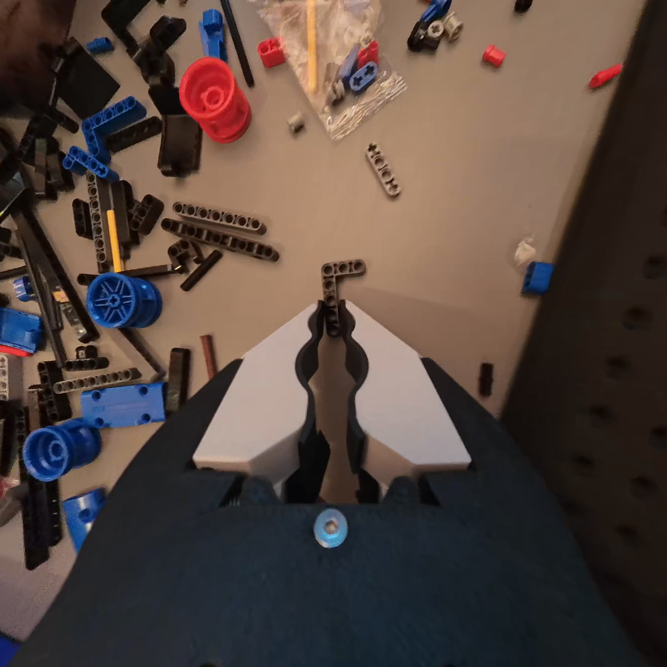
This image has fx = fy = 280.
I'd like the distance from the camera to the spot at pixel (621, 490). 11.7 centimeters
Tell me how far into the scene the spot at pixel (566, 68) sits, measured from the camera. 13.6 centimeters
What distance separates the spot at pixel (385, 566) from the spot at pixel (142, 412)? 17.1 centimeters
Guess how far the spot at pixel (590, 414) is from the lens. 11.9 centimeters
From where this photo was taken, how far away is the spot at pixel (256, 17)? 16.0 centimeters
